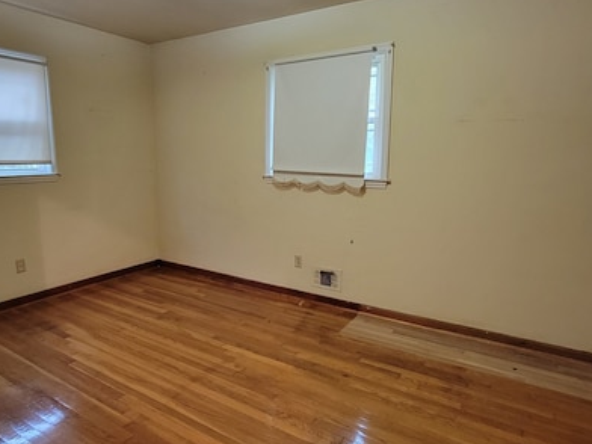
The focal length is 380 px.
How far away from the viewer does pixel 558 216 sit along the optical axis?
2.42 metres

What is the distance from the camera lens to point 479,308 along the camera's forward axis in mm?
2715

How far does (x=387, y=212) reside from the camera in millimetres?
2927

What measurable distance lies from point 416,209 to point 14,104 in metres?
3.21

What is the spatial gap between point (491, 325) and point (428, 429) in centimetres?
116

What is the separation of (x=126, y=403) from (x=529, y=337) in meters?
2.49

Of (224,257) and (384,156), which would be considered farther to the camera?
(224,257)

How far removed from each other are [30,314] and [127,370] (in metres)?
1.33

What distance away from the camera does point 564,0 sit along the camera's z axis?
225 centimetres

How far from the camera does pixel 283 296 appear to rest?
3467 millimetres

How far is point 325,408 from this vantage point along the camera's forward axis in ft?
6.40

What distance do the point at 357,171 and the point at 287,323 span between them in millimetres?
1284

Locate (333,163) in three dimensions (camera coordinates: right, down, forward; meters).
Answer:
(0.29, -0.47, 3.08)

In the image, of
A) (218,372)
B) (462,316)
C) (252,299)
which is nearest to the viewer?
(218,372)

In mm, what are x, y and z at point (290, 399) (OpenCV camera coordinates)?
(-31, 922, 2012)

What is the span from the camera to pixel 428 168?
2.74 metres

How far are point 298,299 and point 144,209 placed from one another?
1.99 meters

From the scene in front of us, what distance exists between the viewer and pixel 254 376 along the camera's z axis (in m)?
2.21

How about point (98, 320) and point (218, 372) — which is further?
point (98, 320)

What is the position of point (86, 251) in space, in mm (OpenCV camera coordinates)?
(-1999, 281, 3593)

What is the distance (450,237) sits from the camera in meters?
2.73

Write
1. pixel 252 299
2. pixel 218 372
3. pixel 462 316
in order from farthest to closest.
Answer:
1. pixel 252 299
2. pixel 462 316
3. pixel 218 372

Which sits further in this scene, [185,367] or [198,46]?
[198,46]
